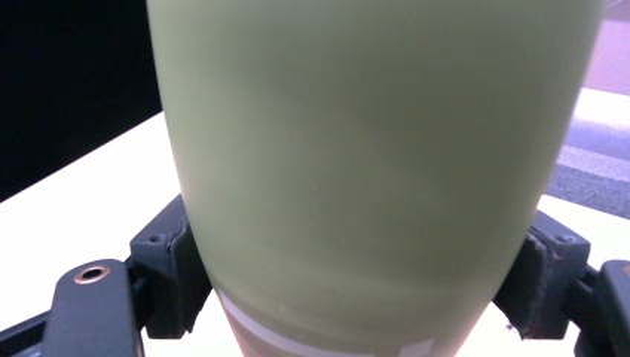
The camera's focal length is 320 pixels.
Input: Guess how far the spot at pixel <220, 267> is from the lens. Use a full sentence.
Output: From the lens, the spot at pixel <220, 267> is about 2.5 inches away.
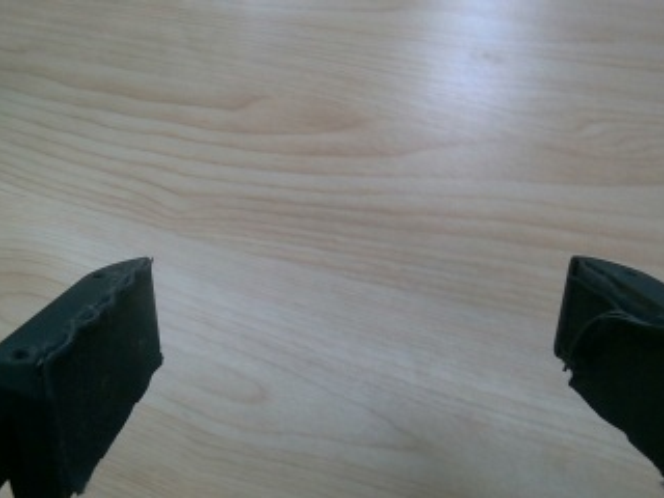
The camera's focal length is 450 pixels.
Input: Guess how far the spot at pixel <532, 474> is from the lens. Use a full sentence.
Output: From the lens, the spot at pixel <532, 474> is about 5.1 inches away.
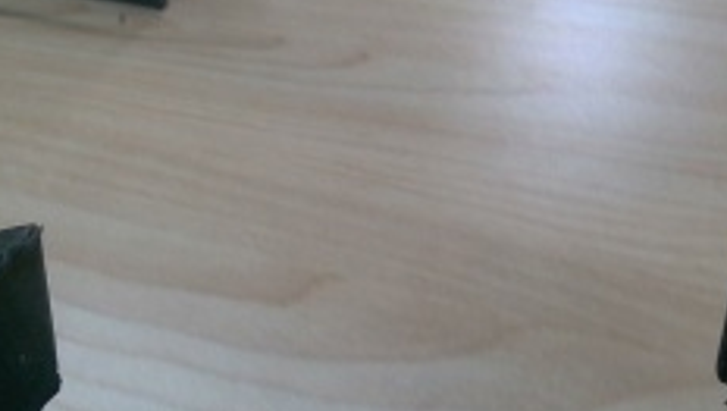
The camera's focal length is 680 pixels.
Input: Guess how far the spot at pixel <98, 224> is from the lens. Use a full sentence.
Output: From the lens, the spot at pixel <98, 224> is about 7.9 inches away.
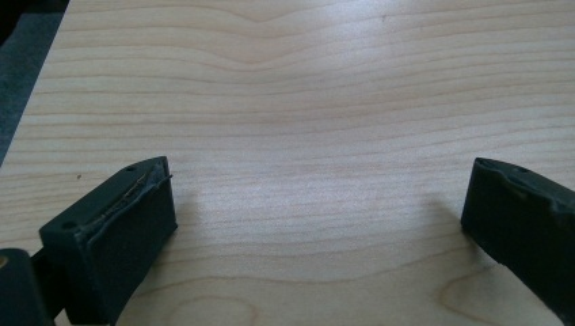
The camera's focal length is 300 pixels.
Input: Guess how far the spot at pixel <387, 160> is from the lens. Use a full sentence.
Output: From the lens, the spot at pixel <387, 160> is about 5.6 inches away.
